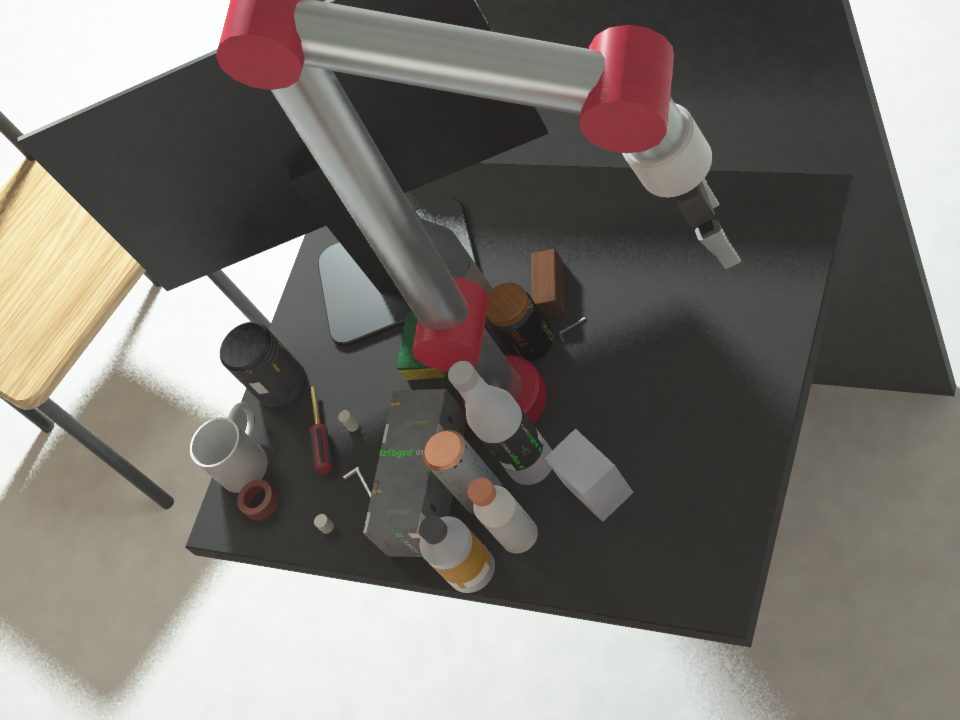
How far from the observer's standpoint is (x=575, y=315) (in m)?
2.090

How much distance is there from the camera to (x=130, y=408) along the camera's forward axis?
333.2cm

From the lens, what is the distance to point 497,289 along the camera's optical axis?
2.022 metres

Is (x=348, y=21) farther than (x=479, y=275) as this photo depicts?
No

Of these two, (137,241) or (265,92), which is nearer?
(265,92)

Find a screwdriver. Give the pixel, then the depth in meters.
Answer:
(319,440), 2.111 meters

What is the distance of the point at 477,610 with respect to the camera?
2.817m

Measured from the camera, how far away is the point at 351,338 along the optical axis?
219.3cm

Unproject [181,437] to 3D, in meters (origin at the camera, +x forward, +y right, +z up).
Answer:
(3.246, -0.587, -0.153)

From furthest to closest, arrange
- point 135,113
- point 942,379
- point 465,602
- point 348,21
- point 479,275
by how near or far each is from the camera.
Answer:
point 465,602 → point 942,379 → point 479,275 → point 135,113 → point 348,21

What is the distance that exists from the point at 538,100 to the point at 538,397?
0.628 meters

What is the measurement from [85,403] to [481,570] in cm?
167.6

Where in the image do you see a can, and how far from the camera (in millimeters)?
(262, 364), 2110 millimeters

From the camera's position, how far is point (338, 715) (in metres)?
2.817

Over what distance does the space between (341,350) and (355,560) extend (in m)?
0.312

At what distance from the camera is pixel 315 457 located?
2.102 metres

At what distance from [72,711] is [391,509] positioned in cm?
132.7

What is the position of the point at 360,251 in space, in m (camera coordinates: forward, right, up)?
(2.129, -0.154, 0.140)

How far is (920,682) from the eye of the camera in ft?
8.143
